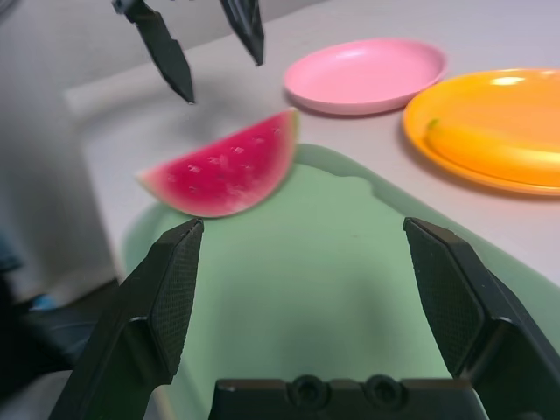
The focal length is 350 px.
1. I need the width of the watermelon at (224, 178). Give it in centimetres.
6.1 centimetres.
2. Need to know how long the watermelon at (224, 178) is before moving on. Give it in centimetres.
11.7 centimetres.
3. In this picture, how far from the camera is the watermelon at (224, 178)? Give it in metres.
0.286 metres.
